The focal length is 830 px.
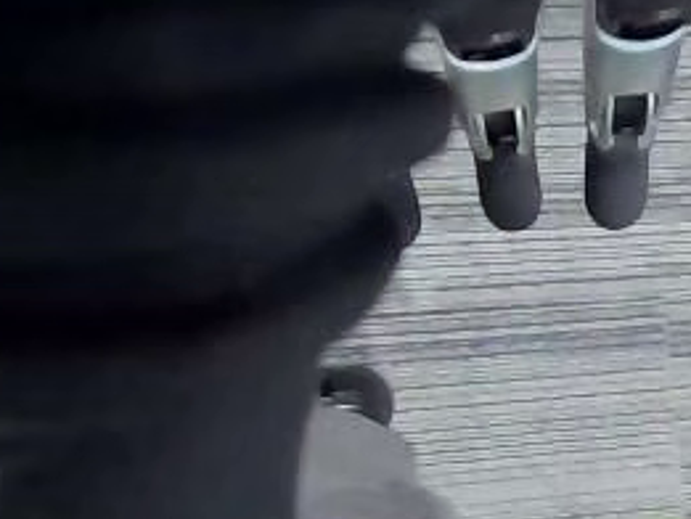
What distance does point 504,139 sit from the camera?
0.575ft

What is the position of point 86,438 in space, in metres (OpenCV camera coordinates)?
(-0.021, 0.015, 0.070)

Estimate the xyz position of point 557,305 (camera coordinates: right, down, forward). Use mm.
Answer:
(153, 33, 591)

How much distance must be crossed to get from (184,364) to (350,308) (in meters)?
0.018

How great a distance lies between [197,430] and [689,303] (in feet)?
1.913

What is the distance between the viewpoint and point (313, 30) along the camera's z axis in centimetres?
6.4

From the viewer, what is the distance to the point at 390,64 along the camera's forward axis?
0.071 m

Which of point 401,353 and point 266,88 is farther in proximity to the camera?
point 401,353

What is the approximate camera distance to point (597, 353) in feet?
1.924

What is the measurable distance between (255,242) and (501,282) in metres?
0.539

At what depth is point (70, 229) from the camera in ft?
0.207

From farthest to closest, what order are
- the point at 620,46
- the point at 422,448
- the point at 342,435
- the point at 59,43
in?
the point at 422,448 → the point at 342,435 → the point at 620,46 → the point at 59,43

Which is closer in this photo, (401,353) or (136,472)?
(136,472)

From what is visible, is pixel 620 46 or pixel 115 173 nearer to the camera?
pixel 115 173

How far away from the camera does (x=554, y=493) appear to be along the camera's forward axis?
573mm

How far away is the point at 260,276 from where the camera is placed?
70 millimetres

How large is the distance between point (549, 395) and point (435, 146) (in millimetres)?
531

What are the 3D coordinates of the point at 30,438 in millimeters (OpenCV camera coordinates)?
(-25, 14, 70)

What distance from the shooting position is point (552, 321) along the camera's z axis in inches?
23.20

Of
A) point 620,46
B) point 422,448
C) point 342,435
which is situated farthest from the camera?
point 422,448

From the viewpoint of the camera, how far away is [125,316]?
0.213ft

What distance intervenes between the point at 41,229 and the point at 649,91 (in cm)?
12.3
